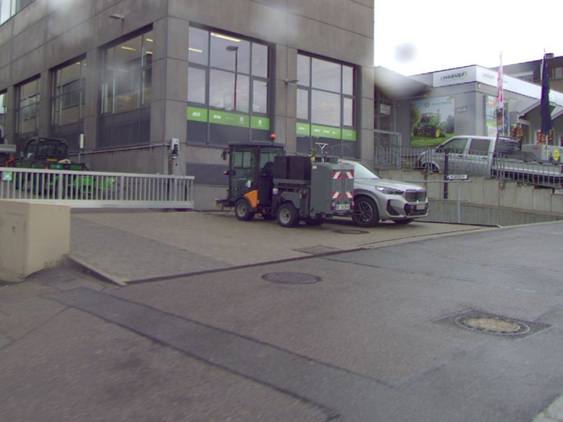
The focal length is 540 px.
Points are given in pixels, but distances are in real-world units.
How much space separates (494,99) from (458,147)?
39.8ft

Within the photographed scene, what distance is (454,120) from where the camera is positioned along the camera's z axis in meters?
30.6

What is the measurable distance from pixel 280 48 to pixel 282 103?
181 cm

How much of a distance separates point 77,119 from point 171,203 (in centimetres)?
721

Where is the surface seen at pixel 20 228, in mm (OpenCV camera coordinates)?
(-3919, 294, 7676)

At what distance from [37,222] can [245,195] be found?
22.2 ft

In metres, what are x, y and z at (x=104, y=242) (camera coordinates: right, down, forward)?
(-3.09, 0.55, 9.16)

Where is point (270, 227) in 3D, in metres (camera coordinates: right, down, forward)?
(-0.28, 0.35, 12.51)

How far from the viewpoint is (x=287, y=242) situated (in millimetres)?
10440

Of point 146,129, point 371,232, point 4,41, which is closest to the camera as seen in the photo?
point 371,232

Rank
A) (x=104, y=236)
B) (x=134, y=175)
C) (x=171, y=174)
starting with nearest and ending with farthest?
(x=104, y=236), (x=134, y=175), (x=171, y=174)

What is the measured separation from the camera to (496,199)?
63.3ft

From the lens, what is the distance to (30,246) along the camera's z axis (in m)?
7.47

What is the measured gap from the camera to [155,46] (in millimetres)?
15332

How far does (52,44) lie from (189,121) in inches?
370

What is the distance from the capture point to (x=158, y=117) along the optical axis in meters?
15.2

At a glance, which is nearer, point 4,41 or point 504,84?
point 4,41

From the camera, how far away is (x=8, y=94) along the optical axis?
2480 centimetres

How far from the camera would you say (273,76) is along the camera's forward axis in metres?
18.2

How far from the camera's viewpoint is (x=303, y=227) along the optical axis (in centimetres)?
1235

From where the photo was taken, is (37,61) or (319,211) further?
(37,61)

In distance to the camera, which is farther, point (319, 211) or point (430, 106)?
point (430, 106)

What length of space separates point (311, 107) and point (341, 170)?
8050 millimetres
